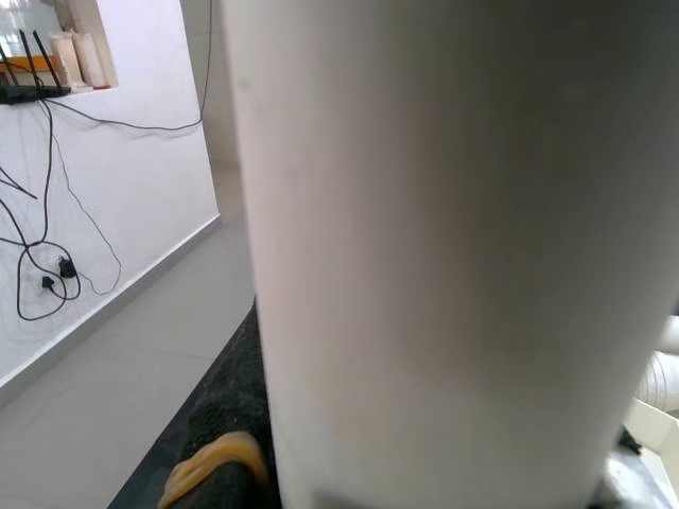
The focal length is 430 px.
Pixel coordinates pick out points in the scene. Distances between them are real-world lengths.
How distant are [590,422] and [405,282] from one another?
0.04 m

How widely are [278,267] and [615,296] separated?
0.143 ft

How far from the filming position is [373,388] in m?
0.06

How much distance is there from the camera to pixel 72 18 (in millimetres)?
1459

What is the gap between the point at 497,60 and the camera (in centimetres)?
4.4

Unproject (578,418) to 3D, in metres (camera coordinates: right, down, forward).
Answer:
(0.033, 0.024, 0.059)

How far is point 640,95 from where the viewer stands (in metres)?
0.04

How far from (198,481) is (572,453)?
5.4cm

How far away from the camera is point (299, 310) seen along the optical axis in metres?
0.06

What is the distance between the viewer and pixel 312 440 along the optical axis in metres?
0.07

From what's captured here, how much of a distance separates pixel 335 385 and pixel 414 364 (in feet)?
0.04

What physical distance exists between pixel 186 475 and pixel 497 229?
5.5cm

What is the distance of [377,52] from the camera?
1.82 inches

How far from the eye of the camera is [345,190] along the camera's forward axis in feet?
0.17

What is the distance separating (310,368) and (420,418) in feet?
0.06

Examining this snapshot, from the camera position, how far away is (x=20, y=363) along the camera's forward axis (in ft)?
4.40

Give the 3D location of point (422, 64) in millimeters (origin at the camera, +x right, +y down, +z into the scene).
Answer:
(9, -20, 45)

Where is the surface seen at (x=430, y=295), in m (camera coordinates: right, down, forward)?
(0.011, 0.006, 0.054)
